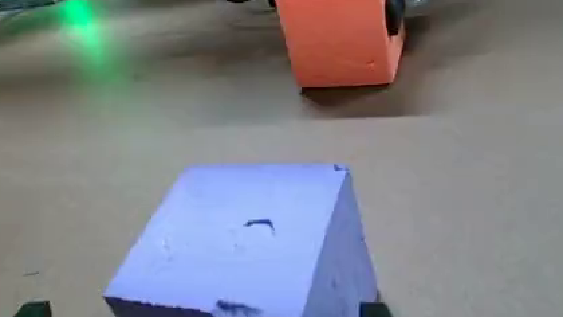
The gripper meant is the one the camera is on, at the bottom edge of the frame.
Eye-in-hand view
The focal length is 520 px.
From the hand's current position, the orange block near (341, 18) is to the right.
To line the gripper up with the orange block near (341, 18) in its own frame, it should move 7 cm right and 10 cm up.
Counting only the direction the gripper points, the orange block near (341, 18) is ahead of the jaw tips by 15 cm.
